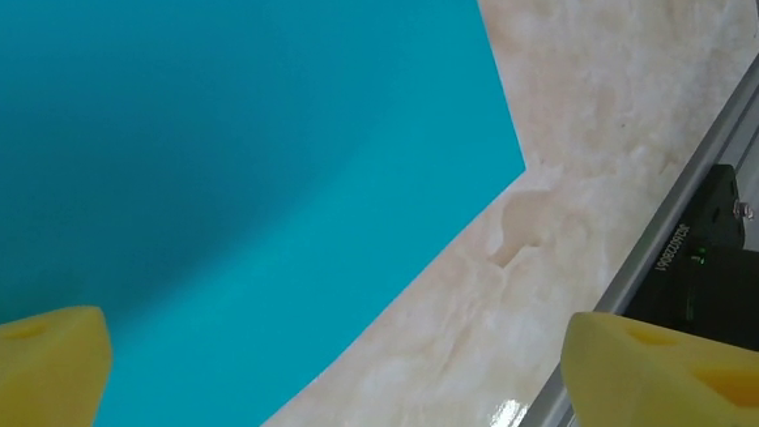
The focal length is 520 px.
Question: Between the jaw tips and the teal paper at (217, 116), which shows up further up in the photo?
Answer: the teal paper at (217, 116)

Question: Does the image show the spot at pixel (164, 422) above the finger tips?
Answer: no

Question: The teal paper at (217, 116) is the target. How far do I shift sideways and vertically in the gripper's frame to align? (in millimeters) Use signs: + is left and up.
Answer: 30, 22

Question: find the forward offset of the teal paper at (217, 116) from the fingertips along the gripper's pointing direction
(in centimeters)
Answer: 5

